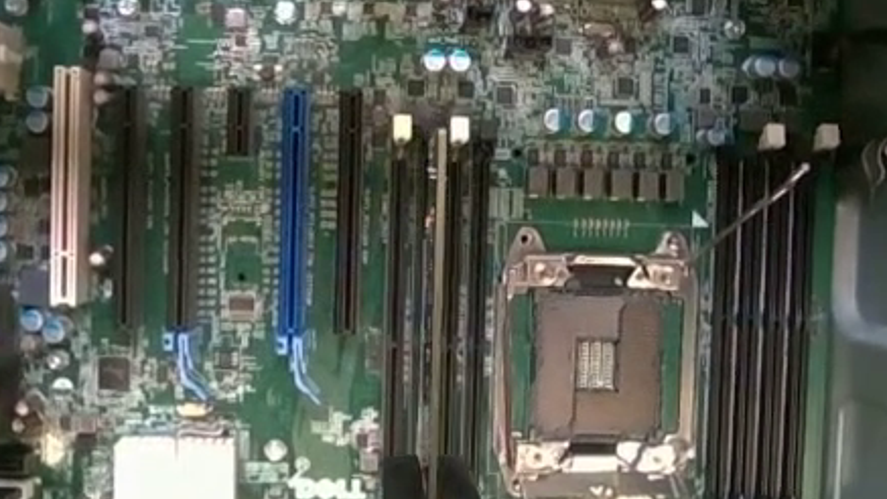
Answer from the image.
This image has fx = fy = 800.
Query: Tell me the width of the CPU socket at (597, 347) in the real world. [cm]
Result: Approximately 7.6 centimeters.
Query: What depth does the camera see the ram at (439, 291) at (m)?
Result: Approximately 0.301 meters.
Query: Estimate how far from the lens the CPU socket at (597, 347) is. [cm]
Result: Approximately 30.4 centimeters.
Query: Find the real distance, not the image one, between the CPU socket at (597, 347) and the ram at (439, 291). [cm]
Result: Approximately 6.5 centimeters.
